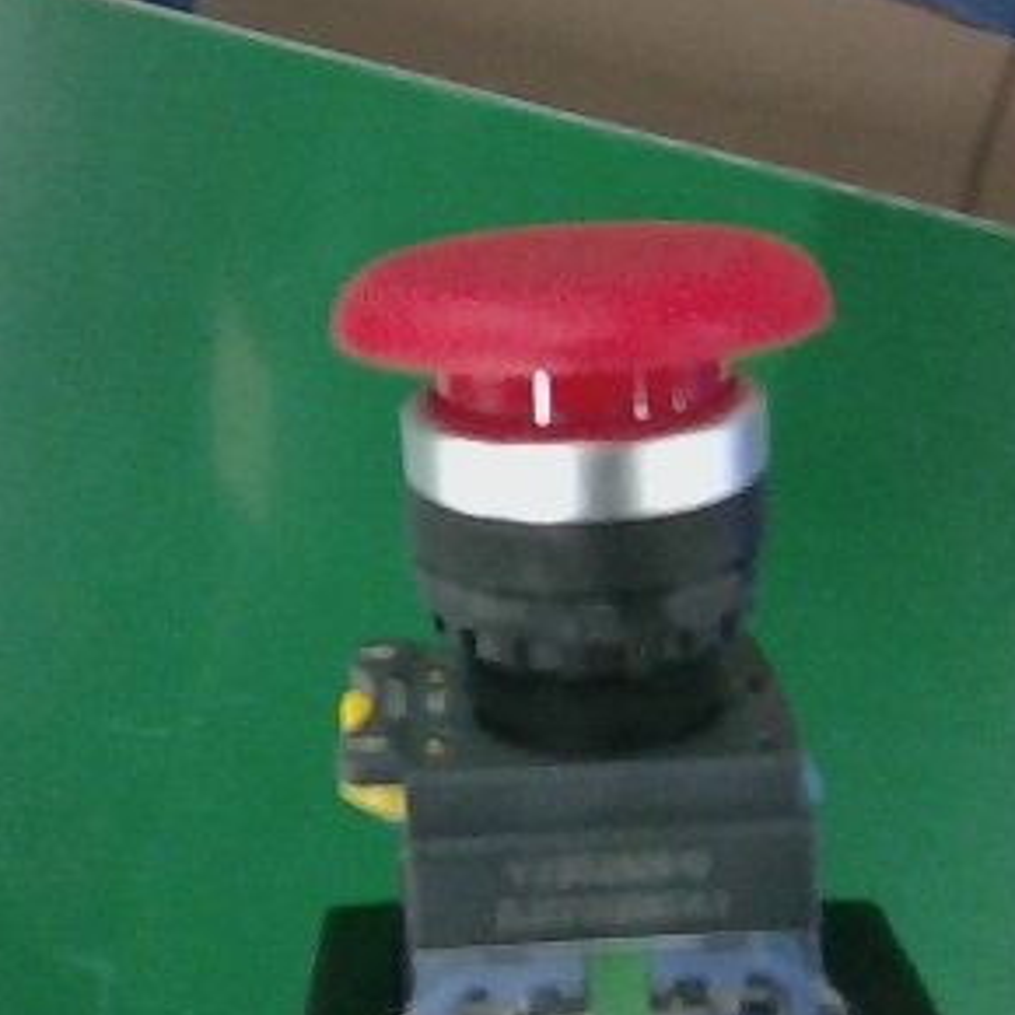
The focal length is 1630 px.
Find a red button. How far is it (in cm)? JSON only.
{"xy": [607, 327], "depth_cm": 12.5}
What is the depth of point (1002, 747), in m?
0.232
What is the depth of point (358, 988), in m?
0.139
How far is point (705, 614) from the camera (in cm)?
13.2
